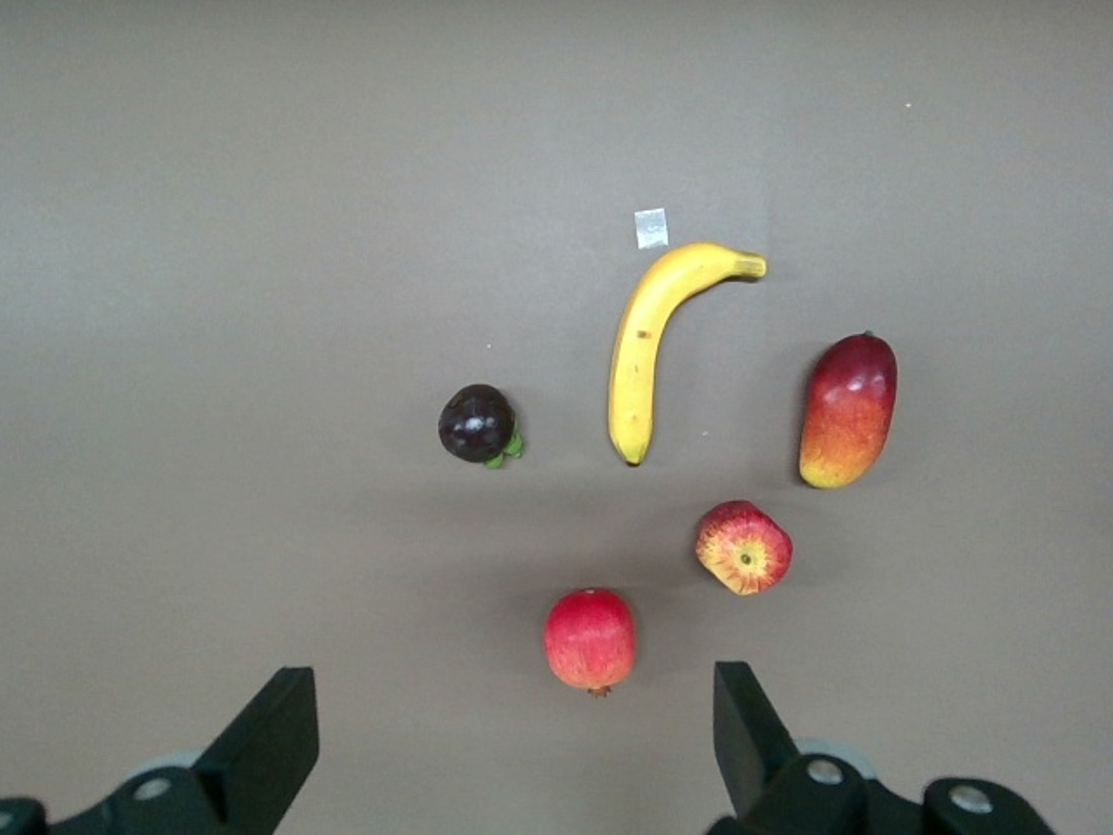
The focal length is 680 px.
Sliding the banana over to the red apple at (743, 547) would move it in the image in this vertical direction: down.
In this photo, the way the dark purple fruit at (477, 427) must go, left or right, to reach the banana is right.
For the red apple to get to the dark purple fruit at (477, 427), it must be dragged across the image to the left.
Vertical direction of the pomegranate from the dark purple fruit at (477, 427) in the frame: down
